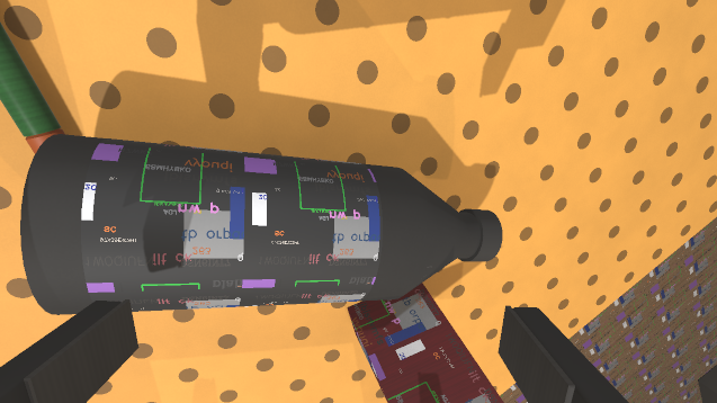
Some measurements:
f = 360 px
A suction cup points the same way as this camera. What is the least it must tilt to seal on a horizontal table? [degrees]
approximately 27°

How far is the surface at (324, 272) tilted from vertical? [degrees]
approximately 85°

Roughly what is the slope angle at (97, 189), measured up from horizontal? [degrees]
approximately 45°

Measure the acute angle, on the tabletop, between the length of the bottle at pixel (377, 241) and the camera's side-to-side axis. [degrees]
approximately 10°

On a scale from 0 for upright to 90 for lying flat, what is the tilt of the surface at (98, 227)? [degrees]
approximately 67°

